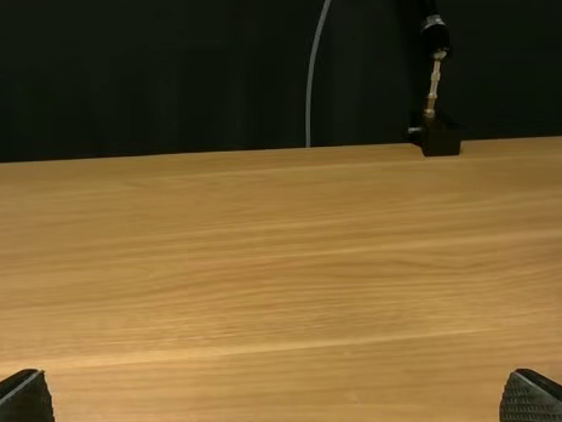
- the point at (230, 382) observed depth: 284 millimetres
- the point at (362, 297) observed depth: 355 millimetres
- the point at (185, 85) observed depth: 655 millimetres
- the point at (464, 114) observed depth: 724 millimetres
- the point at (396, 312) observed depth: 341 millimetres
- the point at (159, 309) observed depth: 343 millimetres
